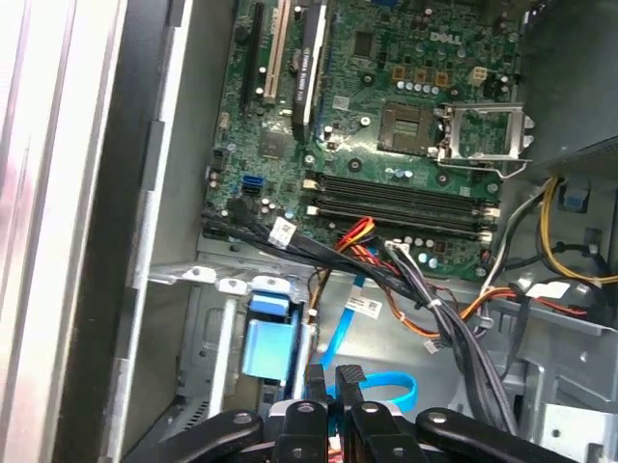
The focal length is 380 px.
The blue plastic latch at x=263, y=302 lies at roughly 178 millimetres from the camera.
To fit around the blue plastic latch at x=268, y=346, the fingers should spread 22 millimetres.
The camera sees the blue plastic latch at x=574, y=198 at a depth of 333 millimetres.
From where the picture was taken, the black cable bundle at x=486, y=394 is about 221 millimetres away.
